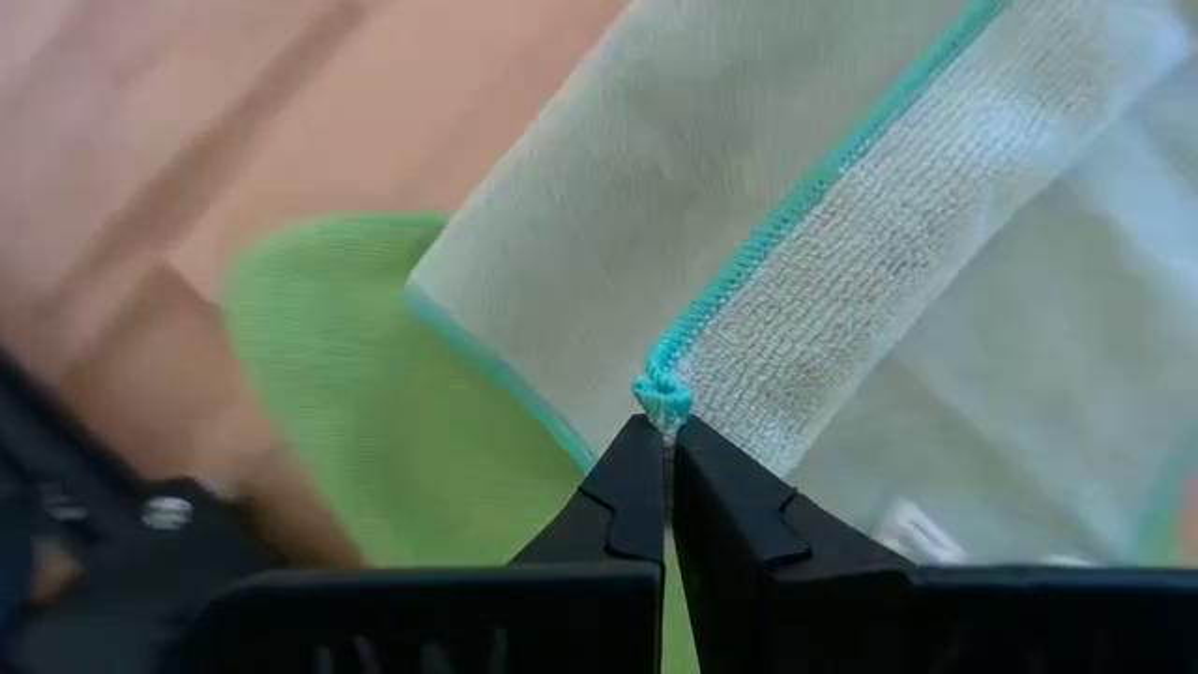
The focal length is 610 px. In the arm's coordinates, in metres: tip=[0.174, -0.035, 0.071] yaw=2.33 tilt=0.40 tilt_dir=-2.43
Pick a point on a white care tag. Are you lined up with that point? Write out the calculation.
White care tag: pixel (908, 534)
Going straight down, the gripper lands at: (632, 415)
Gap right in the image ≈ 0.082 m
Gap up in the image ≈ -0.035 m
Image right, in the arm's axes = (cos(yaw), sin(yaw)) = (cos(2.33), sin(2.33)) = (-0.688, 0.725)
Image up, in the arm's axes = (-sin(yaw), cos(yaw)) = (-0.725, -0.688)
Move = gap right · image right + gap up · image up = 0.082 · (-0.688, 0.725) + (-0.035) · (-0.725, -0.688) = (-0.031, 0.084) m
Goal = tip + move = (0.174, -0.035) + (-0.031, 0.084) = (0.143, 0.049) m
Length of the move = √((-0.031)² + 0.084²) = 0.090 m
Lined up (within 0.02 m)? 0.090 ≥ 0.02, so no
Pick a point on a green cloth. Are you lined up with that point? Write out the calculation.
Green cloth: pixel (446, 476)
Going straight down, the gripper lands at: (632, 415)
Gap right in the image ≈ -0.058 m
Gap up in the image ≈ -0.019 m
Image right, in the arm's axes = (cos(yaw), sin(yaw)) = (cos(2.33), sin(2.33)) = (-0.688, 0.725)
Image up, in the arm's axes = (-sin(yaw), cos(yaw)) = (-0.725, -0.688)
Move = gap right · image right + gap up · image up = -0.058 · (-0.688, 0.725) + (-0.019) · (-0.725, -0.688) = (0.054, -0.029) m
Goal = tip + move = (0.174, -0.035) + (0.054, -0.029) = (0.228, -0.064) m
Length of the move = √(0.054² + (-0.029)²) = 0.061 m
Lined up (within 0.02 m)? 0.061 ≥ 0.02, so no
